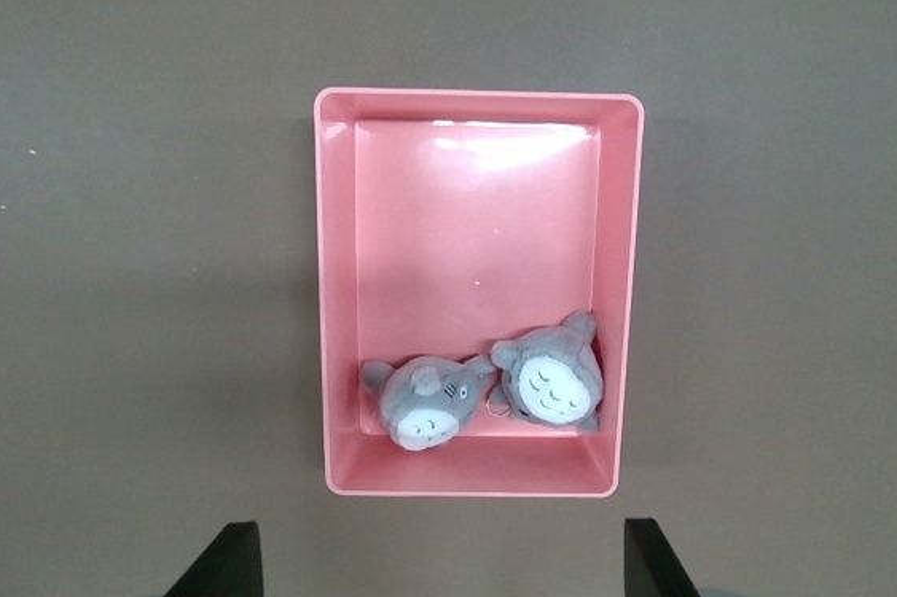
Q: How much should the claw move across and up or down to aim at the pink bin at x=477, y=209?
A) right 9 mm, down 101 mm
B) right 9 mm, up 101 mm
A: B) right 9 mm, up 101 mm
